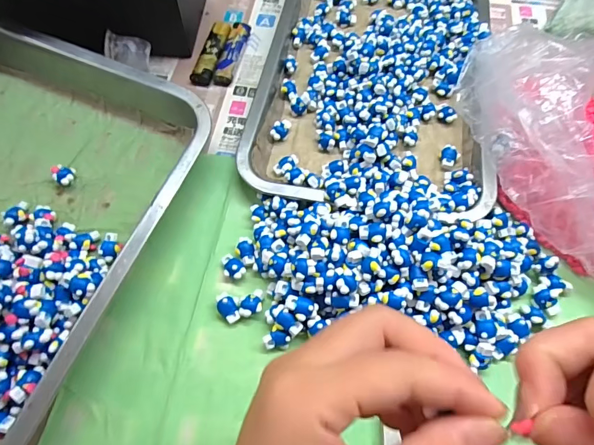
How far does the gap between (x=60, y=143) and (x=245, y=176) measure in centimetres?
17.0

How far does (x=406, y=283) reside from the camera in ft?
0.892

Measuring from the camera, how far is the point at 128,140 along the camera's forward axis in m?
0.352

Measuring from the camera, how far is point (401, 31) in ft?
1.334

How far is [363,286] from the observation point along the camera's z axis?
26.6 cm

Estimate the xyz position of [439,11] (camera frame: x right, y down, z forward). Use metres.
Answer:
(0.150, -0.223, 0.419)

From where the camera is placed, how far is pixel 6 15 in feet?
1.233

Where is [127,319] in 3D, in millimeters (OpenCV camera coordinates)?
(-122, 70, 287)

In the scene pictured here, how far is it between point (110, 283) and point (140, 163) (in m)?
0.128

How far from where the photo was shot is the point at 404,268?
26.8 cm

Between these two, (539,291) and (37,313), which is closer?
(37,313)

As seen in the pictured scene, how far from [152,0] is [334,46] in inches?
6.92

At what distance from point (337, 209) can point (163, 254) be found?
139 millimetres

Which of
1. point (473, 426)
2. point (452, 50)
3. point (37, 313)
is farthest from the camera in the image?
point (452, 50)

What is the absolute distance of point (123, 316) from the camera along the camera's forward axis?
0.288 m

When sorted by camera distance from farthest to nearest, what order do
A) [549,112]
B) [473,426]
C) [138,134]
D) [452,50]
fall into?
[452,50], [138,134], [549,112], [473,426]

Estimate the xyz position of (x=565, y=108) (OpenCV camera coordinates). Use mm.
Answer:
(185, -79, 273)

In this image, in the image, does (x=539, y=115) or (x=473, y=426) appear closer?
(x=473, y=426)

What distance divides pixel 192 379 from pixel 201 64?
28.8 cm

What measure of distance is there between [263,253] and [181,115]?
148 mm

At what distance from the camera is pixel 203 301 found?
0.958ft

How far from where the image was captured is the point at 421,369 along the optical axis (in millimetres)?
142

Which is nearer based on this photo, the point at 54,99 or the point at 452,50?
the point at 54,99
